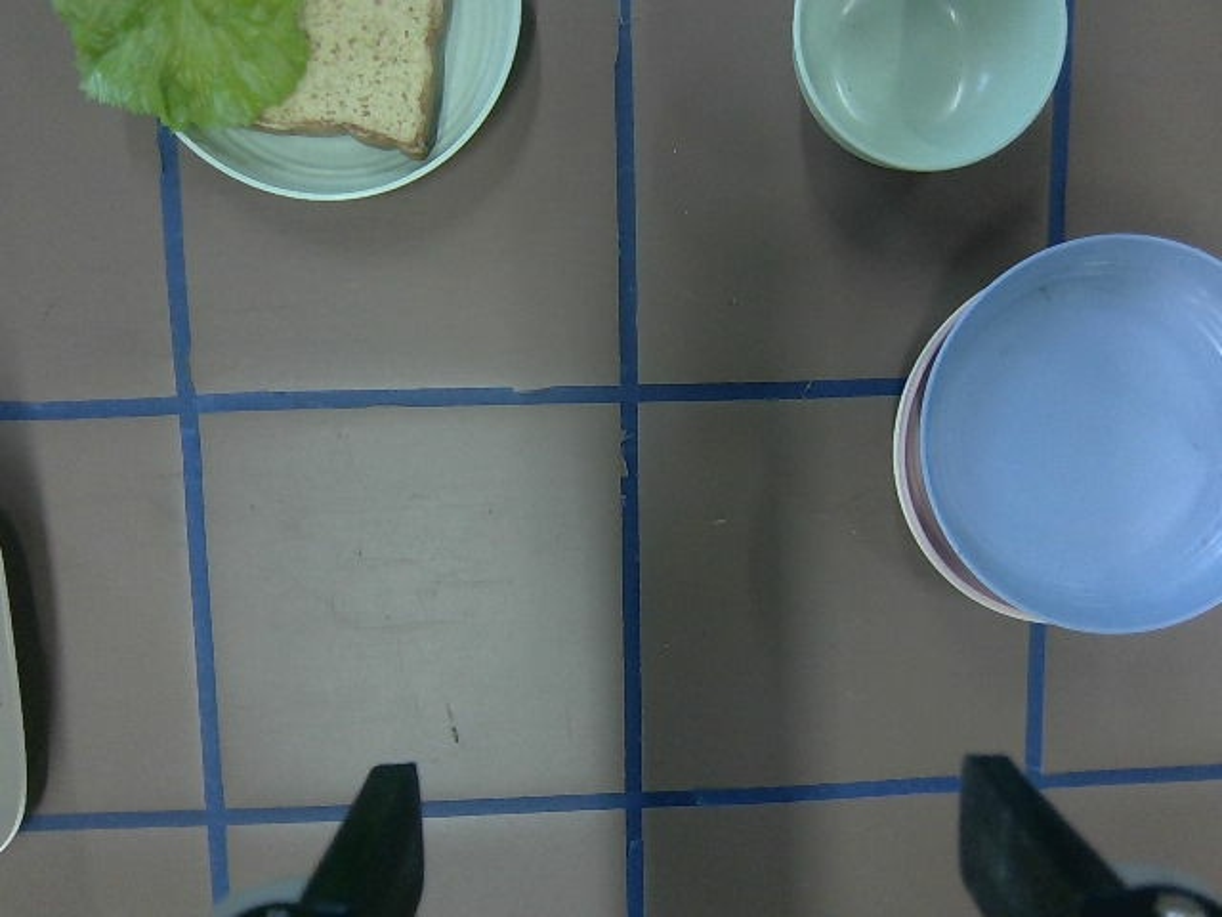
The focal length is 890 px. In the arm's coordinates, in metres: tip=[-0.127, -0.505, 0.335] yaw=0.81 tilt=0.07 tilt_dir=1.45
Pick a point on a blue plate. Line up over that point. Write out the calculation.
Blue plate: pixel (1072, 411)
Spot straight below the gripper: (607, 521)
Gap right in the picture ~ 0.264 m
Gap up in the picture ~ 0.056 m
Picture right, in the arm's axes = (cos(yaw), sin(yaw)) = (cos(0.81), sin(0.81)) = (0.689, 0.724)
Picture up, in the arm's axes = (-sin(yaw), cos(yaw)) = (-0.724, 0.689)
Move = gap right * picture right + gap up * picture up = 0.264 * (0.689, 0.724) + 0.056 * (-0.724, 0.689) = (0.141, 0.230) m
New position = tip + move = (-0.127, -0.505) + (0.141, 0.230) = (0.014, -0.275) m
Distance to move = sqrt(0.141**2 + 0.230**2) = 0.270 m
Lined up before moving (within 0.02 m)? 0.270 >= 0.02, so no
